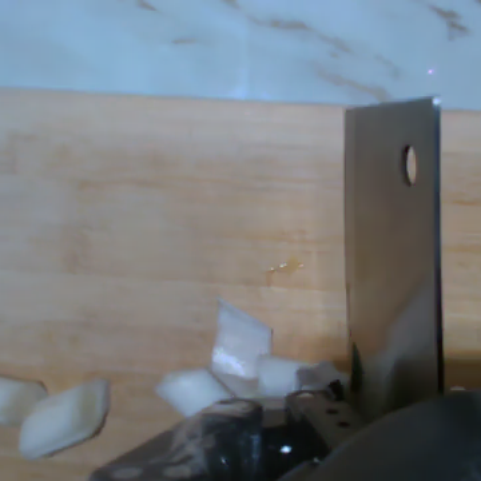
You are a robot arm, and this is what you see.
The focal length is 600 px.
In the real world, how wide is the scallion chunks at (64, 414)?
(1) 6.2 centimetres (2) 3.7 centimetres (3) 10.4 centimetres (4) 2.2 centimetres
(4) 2.2 centimetres
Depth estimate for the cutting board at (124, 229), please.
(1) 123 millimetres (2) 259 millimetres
(2) 259 millimetres
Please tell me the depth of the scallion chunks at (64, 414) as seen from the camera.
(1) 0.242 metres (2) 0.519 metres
(1) 0.242 metres
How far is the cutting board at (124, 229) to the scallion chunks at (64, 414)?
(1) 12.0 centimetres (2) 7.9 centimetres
(2) 7.9 centimetres
